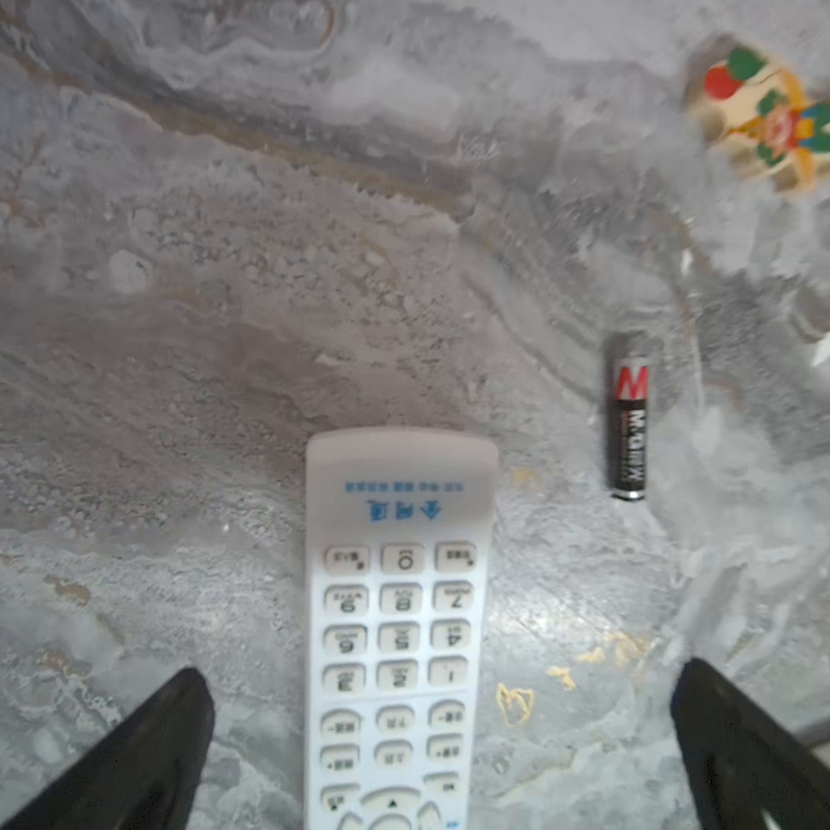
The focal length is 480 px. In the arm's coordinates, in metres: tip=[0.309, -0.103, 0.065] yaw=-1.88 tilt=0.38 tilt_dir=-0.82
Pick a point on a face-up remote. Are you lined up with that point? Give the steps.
Face-up remote: pixel (400, 627)
Going straight down, the gripper lands at: (412, 610)
Gap right in the picture ~ -0.003 m
Gap up in the picture ~ -0.004 m
Picture right, in the arm's axes = (cos(yaw), sin(yaw)) = (cos(-1.88), sin(-1.88)) = (-0.304, -0.953)
Picture up, in the arm's axes = (-sin(yaw), cos(yaw)) = (0.953, -0.304)
Move = gap right * picture right + gap up * picture up = -0.003 * (-0.304, -0.953) + (-0.004) * (0.953, -0.304) = (-0.003, 0.004) m
New position = tip + move = (0.309, -0.103) + (-0.003, 0.004) = (0.306, -0.099) m
Distance to move = sqrt((-0.003)**2 + 0.004**2) = 0.005 m
Lined up (within 0.02 m)? 0.005 < 0.02, so yes
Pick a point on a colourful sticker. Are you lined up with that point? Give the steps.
Colourful sticker: pixel (777, 120)
Going straight down, the gripper lands at: (412, 610)
Gap right in the picture ~ 0.110 m
Gap up in the picture ~ 0.125 m
Picture right, in the arm's axes = (cos(yaw), sin(yaw)) = (cos(-1.88), sin(-1.88)) = (-0.304, -0.953)
Picture up, in the arm's axes = (-sin(yaw), cos(yaw)) = (0.953, -0.304)
Move = gap right * picture right + gap up * picture up = 0.110 * (-0.304, -0.953) + 0.125 * (0.953, -0.304) = (0.086, -0.143) m
New position = tip + move = (0.309, -0.103) + (0.086, -0.143) = (0.395, -0.246) m
Distance to move = sqrt(0.086**2 + (-0.143)**2) = 0.167 m
Lined up (within 0.02 m)? 0.167 >= 0.02, so no
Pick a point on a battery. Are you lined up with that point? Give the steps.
Battery: pixel (629, 423)
Going straight down, the gripper lands at: (412, 610)
Gap right in the picture ~ 0.068 m
Gap up in the picture ~ 0.043 m
Picture right, in the arm's axes = (cos(yaw), sin(yaw)) = (cos(-1.88), sin(-1.88)) = (-0.304, -0.953)
Picture up, in the arm's axes = (-sin(yaw), cos(yaw)) = (0.953, -0.304)
Move = gap right * picture right + gap up * picture up = 0.068 * (-0.304, -0.953) + 0.043 * (0.953, -0.304) = (0.020, -0.078) m
New position = tip + move = (0.309, -0.103) + (0.020, -0.078) = (0.329, -0.181) m
Distance to move = sqrt(0.020**2 + (-0.078)**2) = 0.081 m
Lined up (within 0.02 m)? 0.081 >= 0.02, so no
